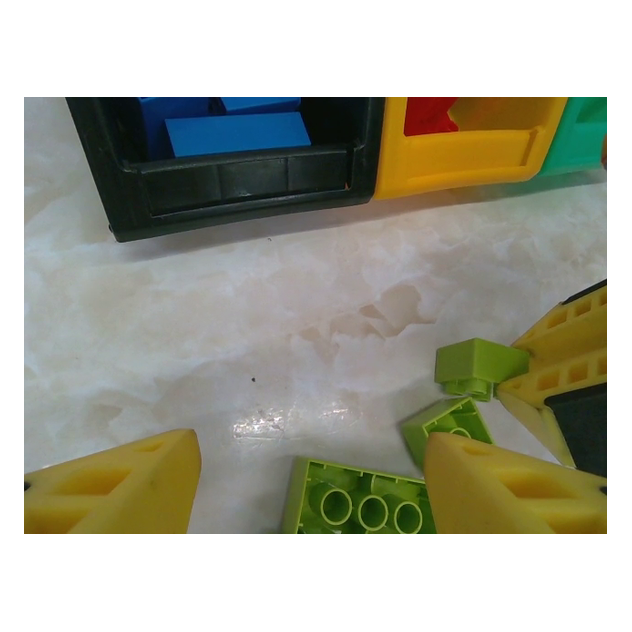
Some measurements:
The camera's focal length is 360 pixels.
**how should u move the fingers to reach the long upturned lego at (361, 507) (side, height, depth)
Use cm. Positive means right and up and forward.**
+2.0, -5.8, +2.5

